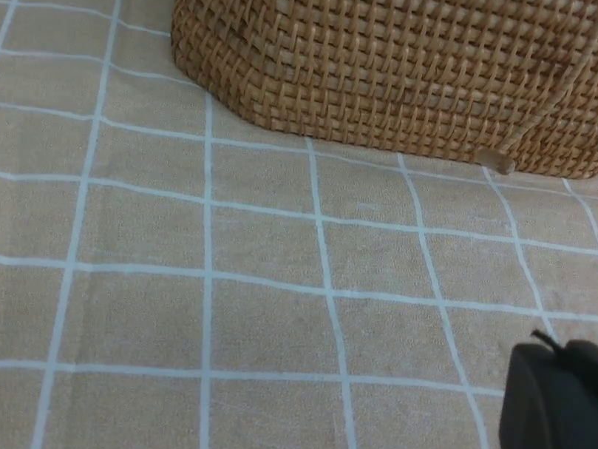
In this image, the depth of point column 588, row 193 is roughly 38.9 centimetres.
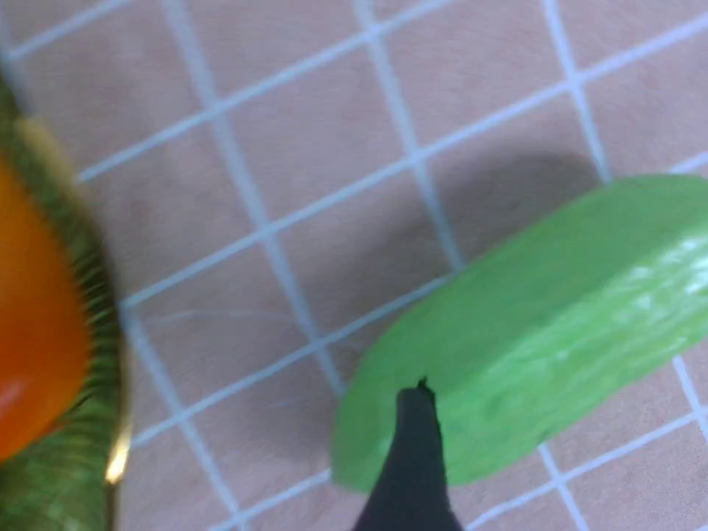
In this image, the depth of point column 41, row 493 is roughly 21.1 centimetres.
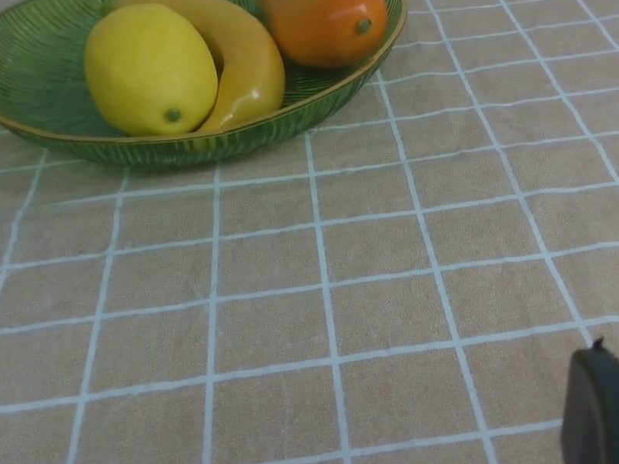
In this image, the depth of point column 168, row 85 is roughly 32.8 centimetres.
